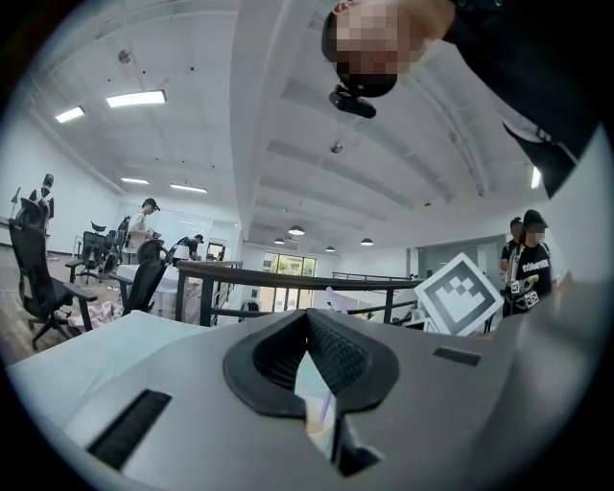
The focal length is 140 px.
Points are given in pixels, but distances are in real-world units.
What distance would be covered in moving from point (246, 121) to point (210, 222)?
452.1 centimetres

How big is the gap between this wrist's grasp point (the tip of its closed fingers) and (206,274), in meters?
0.764

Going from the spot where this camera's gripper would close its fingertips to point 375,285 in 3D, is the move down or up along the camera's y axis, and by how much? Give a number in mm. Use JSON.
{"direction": "down", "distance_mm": 298}

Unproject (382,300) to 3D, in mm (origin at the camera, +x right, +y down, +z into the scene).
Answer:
(3228, 2519, 5454)

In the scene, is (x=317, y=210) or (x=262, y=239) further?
(x=262, y=239)

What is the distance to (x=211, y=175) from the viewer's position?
3.891 m

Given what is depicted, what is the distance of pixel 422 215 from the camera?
4.466 m

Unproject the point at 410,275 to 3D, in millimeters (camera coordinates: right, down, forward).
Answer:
(4225, 1401, 5051)

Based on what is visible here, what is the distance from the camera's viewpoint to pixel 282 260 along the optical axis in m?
6.815

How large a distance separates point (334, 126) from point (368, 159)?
3.926 feet

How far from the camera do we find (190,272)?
62.9cm

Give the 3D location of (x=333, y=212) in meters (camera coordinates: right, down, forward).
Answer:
(1.109, -1.176, 5.734)

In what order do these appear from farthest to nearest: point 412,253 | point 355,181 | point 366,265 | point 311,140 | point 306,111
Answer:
point 366,265, point 412,253, point 355,181, point 311,140, point 306,111

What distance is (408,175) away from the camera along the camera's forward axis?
124.08 inches

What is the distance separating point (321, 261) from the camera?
7.719 meters

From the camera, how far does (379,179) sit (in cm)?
358.6

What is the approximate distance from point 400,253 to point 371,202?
2474 mm

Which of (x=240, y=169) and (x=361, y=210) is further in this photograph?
(x=361, y=210)

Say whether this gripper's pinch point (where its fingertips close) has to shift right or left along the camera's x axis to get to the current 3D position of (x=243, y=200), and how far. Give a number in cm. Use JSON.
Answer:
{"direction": "left", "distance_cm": 115.2}

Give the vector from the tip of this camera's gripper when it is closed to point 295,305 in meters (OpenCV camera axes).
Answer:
(-0.565, 3.517, 7.504)

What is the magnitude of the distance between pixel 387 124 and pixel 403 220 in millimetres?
4256

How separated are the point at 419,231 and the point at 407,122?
4100mm

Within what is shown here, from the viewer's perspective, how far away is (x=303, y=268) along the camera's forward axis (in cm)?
695.2

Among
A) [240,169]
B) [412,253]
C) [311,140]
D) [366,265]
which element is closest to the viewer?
[240,169]

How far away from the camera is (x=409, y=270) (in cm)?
500.5

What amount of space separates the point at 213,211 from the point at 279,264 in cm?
367.5

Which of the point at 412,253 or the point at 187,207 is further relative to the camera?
the point at 412,253
